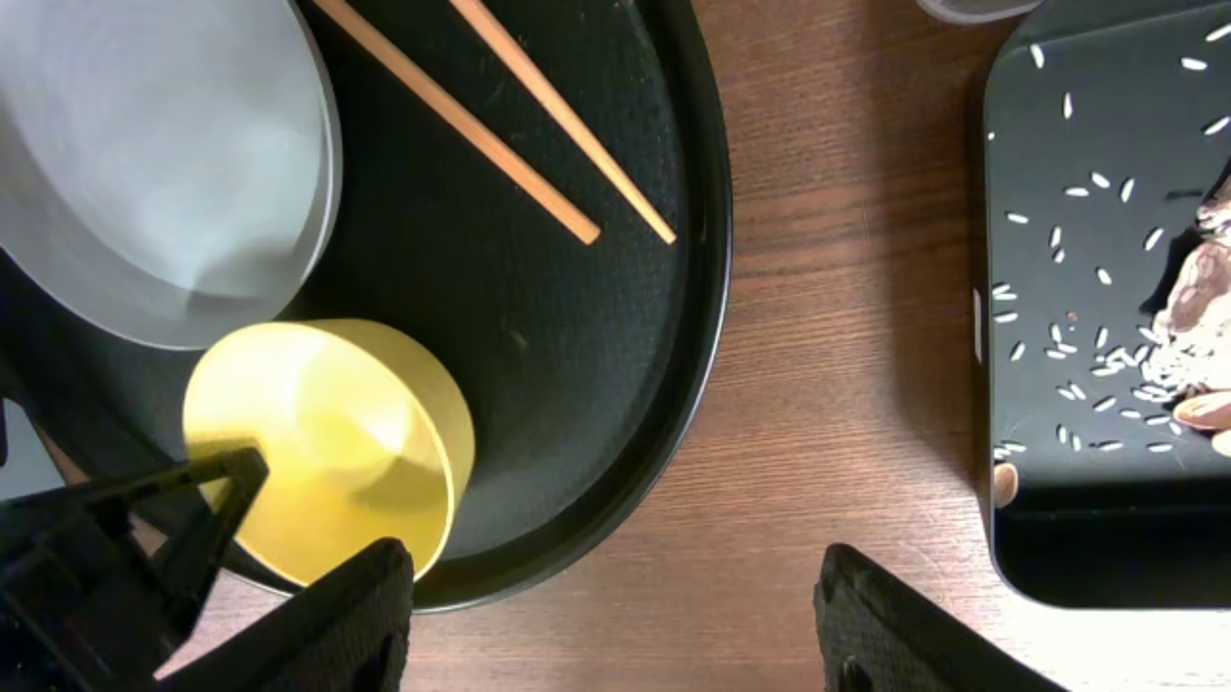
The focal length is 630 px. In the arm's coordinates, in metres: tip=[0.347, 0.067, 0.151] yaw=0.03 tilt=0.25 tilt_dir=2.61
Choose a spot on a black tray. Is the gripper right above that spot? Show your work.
Black tray: at (566, 325)
Going straight down, the gripper lands at: (694, 329)
Gap right in the picture ≈ -0.052 m
Gap up in the picture ≈ -0.005 m
Picture right, in the arm's axes = (cos(yaw), sin(yaw)) = (cos(0.03), sin(0.03)) = (1.000, 0.030)
Picture up, in the arm's axes = (-sin(yaw), cos(yaw)) = (-0.030, 1.000)
Move = gap right × picture right + gap up × picture up = -0.052 × (1.000, 0.030) + (-0.005) × (-0.030, 1.000) = (-0.052, -0.007) m
New position = tip + move = (0.347, 0.067) + (-0.052, -0.007) = (0.295, 0.060) m
Distance to move = √((-0.052)² + (-0.007)²) = 0.052 m
Lined up (within 0.02 m)? 0.052 ≥ 0.02, so no
